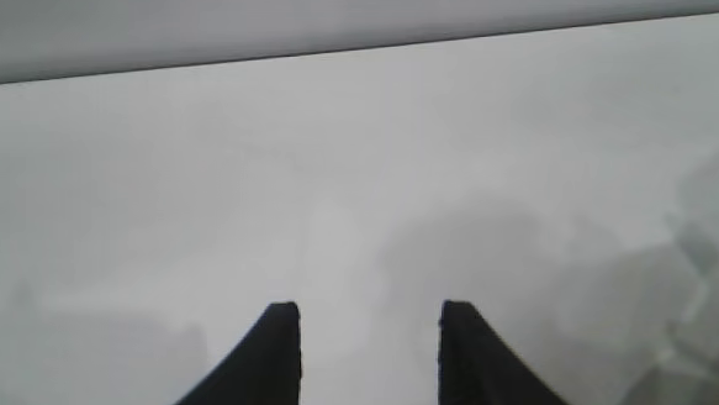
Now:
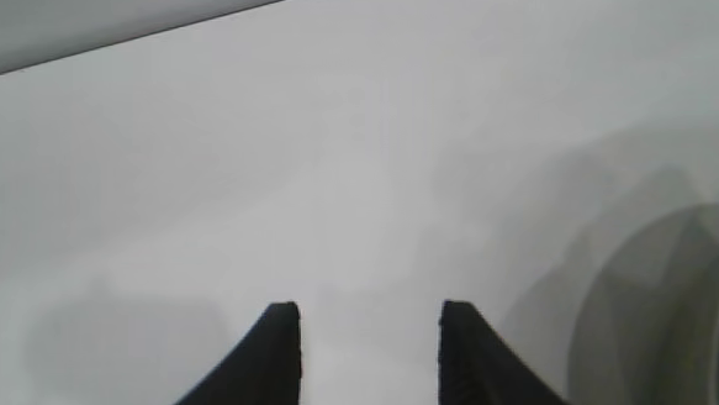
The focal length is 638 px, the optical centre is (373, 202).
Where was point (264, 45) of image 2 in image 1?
[257, 100]
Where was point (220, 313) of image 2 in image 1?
hidden
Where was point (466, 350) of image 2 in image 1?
on the gripper
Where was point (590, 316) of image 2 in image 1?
out of view
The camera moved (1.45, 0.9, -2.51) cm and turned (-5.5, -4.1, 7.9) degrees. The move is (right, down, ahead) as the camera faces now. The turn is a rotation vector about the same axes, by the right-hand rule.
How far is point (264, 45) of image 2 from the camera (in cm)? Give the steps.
In image 1: (257, 100)
Lens distortion: small
With the camera's turn undone = (257, 100) rotated by (5.5, 4.1, -7.9) degrees = (285, 52)
Disparity in x = 285 − 264 = 21 px
Pixels from centre = 285 − 373 = -88 px
Depth = (focal length × move right − pixels from centre × move ahead) / disparity = (638 × 1.45 − (-88) × (-2.51)) / 21 = (925.1 − 220.88) / 21 = 704.22 / 21 = 33.5 cm
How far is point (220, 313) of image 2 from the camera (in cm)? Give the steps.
In image 1: hidden, so can't triangulate
Estimated depth ≈ 28.8 cm
